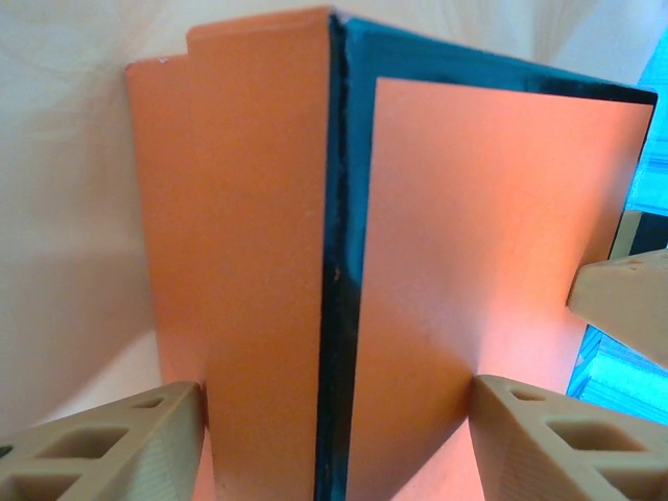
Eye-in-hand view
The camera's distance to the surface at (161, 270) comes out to 4 inches.
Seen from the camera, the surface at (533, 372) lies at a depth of 5 inches.
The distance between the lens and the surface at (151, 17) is 3 inches.
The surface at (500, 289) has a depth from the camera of 4 inches.
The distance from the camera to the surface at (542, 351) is 5 inches.
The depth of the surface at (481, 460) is 3 inches.
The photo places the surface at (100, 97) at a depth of 3 inches.
